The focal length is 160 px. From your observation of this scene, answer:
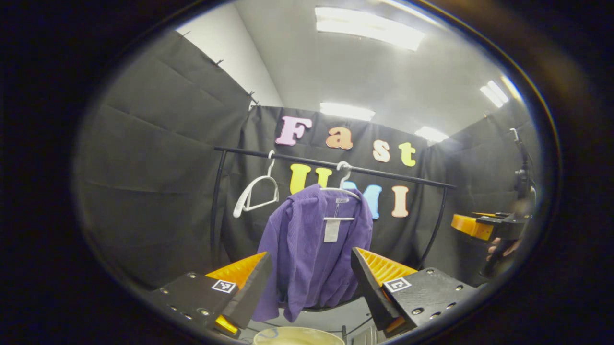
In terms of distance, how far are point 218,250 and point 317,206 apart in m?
1.141

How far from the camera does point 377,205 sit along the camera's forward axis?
1.133 metres

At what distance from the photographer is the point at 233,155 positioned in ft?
4.069

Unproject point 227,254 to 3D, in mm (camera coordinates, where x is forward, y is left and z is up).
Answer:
(1055, 715, -829)

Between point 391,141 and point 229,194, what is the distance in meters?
1.534

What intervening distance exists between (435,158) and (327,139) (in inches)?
38.93

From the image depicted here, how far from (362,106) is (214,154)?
3094 mm

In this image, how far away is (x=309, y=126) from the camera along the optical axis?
1414mm

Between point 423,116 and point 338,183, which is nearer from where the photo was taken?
point 338,183

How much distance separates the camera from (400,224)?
1052mm

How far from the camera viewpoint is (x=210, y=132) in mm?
990

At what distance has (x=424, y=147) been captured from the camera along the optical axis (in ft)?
3.123

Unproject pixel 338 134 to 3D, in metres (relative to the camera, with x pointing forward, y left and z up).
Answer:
(1.407, -0.305, 0.428)

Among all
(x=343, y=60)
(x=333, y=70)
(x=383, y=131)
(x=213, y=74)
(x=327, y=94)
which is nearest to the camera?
(x=213, y=74)

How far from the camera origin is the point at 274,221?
1.184ft

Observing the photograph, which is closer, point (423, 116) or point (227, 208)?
point (227, 208)

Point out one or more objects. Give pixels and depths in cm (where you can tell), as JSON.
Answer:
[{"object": "empty white hanger", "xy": [256, 194]}, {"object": "purple jacket", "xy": [312, 249], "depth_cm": 37.0}, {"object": "black rail", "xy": [383, 171]}]

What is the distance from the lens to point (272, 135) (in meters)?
1.390
